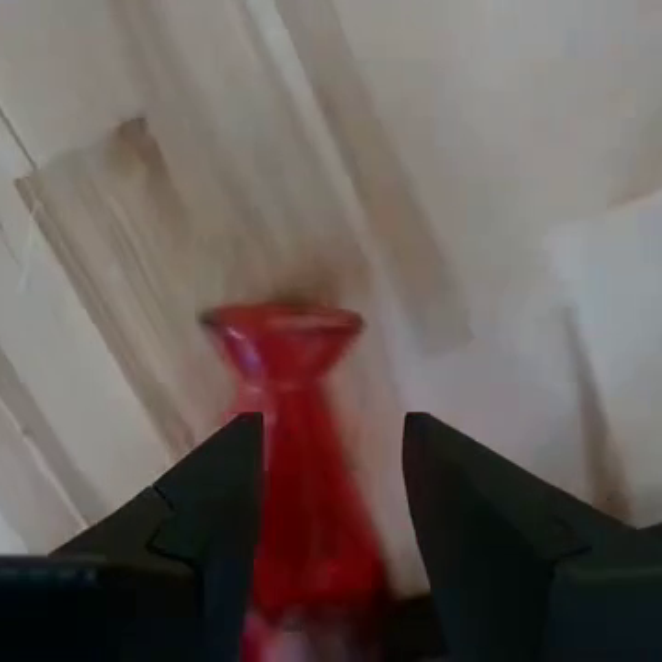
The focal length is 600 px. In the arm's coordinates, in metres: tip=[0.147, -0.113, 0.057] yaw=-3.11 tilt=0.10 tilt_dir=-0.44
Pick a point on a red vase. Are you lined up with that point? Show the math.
Red vase: pixel (285, 341)
Where the gripper would land: (343, 339)
Error right in the picture ~ -0.015 m
Error up in the picture ~ 0.004 m
Picture right, in the arm's axes = (cos(yaw), sin(yaw)) = (cos(-3.11), sin(-3.11)) = (-1.000, -0.032)
Picture up, in the arm's axes = (-sin(yaw), cos(yaw)) = (0.032, -1.000)
Move = error right * picture right + error up * picture up = -0.015 * (-1.000, -0.032) + 0.004 * (0.032, -1.000) = (0.015, -0.004) m
Goal = tip + move = (0.147, -0.113) + (0.015, -0.004) = (0.162, -0.117) m
Length of the move = sqrt(0.015**2 + (-0.004)**2) = 0.016 m
Lined up (within 0.02 m)? 0.016 < 0.02, so yes
